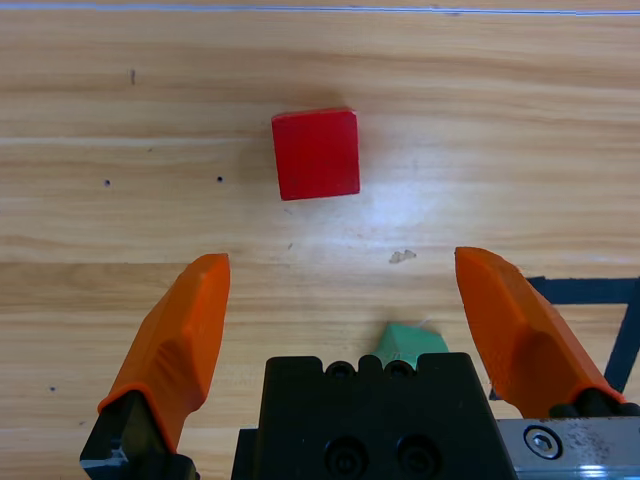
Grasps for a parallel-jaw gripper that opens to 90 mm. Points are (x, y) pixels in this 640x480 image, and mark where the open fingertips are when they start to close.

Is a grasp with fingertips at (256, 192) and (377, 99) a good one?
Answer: Yes

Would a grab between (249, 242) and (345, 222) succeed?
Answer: No

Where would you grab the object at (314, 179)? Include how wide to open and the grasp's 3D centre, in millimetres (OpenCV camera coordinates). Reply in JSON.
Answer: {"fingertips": [[260, 154], [373, 143]], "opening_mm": 62, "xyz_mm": [-1, -52, 216]}

